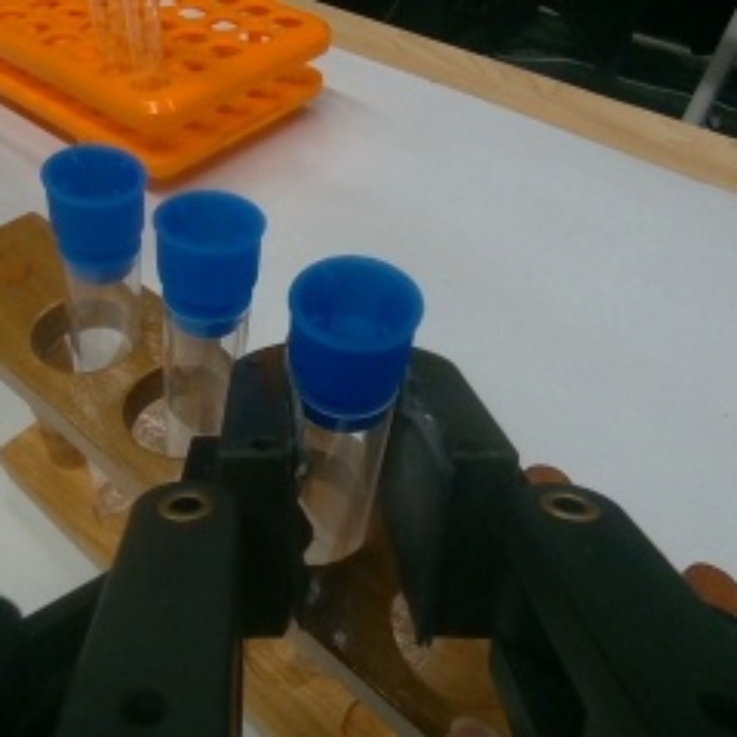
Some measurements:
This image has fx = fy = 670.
**From the camera's view, which of the two is not the leftmost: the blue screw cap located at 207,222 or the blue-capped test tube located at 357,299?**
the blue-capped test tube

**Counting sideways only, which of the blue-capped test tube or the blue screw cap located at 207,222 sits farther from the right side of the frame?**
the blue screw cap

